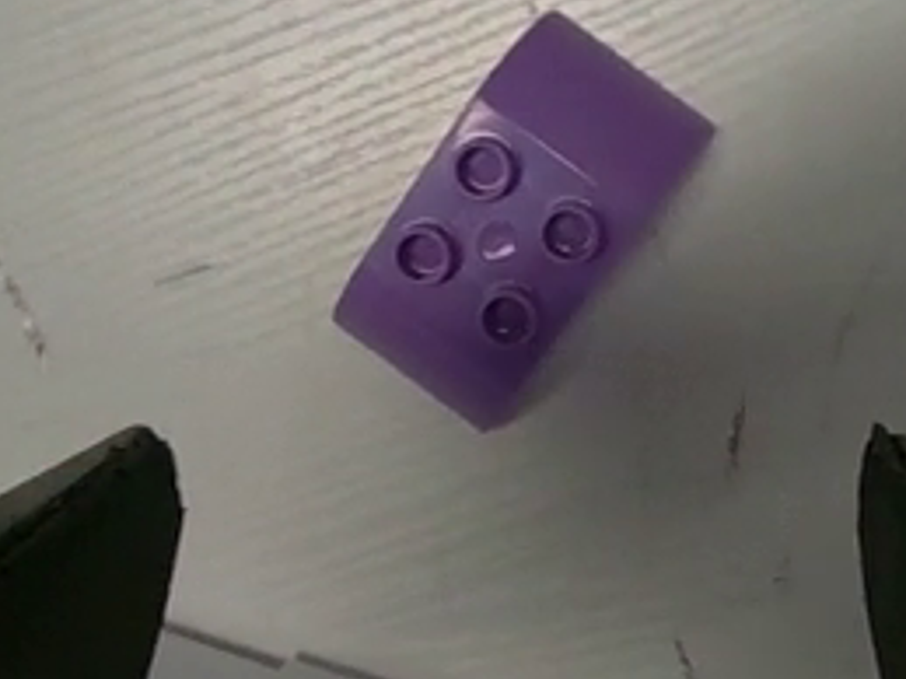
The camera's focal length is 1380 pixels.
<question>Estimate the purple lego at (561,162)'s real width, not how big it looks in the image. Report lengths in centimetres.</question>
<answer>I'd put it at 3.1 cm.</answer>
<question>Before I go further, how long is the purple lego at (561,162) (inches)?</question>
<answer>Estimated 2.4 in.</answer>
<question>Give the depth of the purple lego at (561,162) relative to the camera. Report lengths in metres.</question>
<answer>Approximately 0.204 m.</answer>
